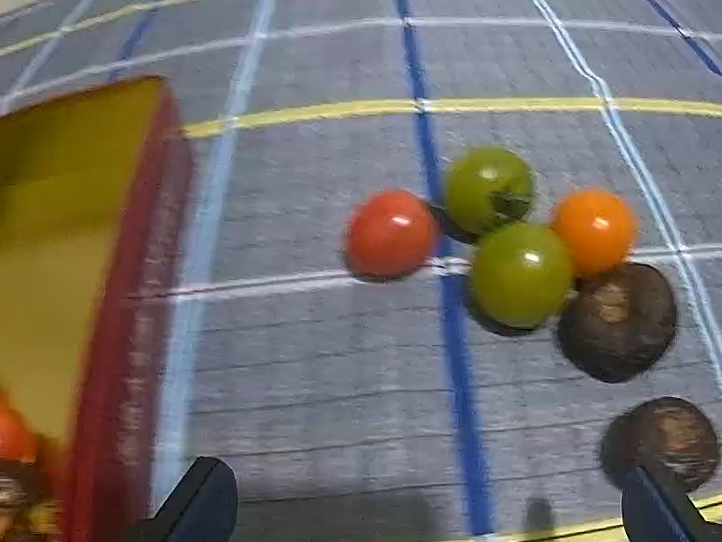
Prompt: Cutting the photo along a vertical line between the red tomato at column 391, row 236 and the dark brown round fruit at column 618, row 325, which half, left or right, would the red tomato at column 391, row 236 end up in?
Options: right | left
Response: left

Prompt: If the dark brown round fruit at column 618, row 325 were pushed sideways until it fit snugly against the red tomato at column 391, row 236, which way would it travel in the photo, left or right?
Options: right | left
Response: left

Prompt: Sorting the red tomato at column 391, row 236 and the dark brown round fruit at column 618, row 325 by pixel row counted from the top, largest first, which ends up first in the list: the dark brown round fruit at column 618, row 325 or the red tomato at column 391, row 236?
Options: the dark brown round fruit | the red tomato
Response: the dark brown round fruit

